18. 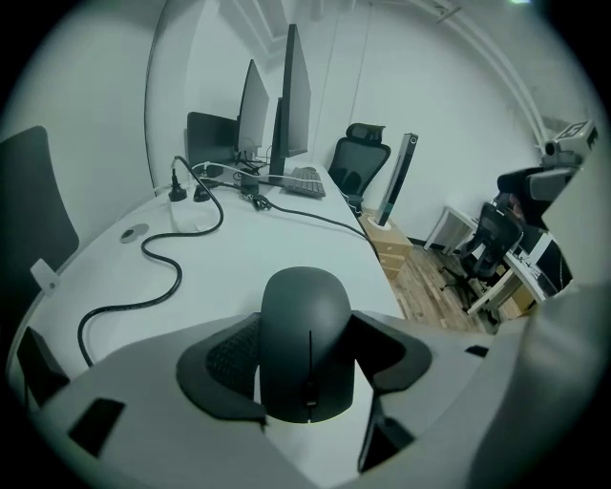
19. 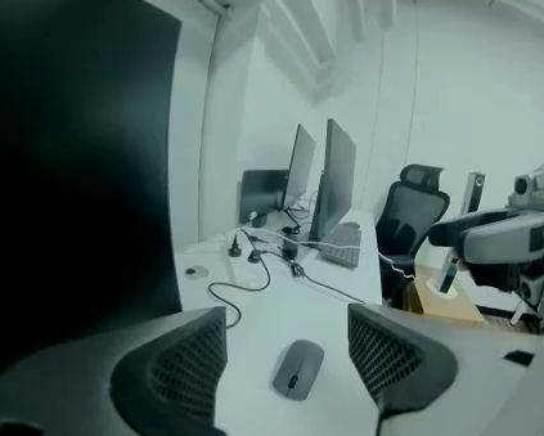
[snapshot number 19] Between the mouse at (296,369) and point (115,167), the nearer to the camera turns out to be point (115,167).
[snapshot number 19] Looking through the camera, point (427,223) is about 97 cm away.
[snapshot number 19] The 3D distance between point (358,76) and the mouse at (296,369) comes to 200 cm.
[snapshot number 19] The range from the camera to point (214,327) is 8 cm.
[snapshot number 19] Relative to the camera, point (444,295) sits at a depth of 102 cm.
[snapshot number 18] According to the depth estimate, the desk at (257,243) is 23 cm from the camera.
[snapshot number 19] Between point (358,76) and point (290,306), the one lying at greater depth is point (358,76).
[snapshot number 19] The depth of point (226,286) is 47 cm.
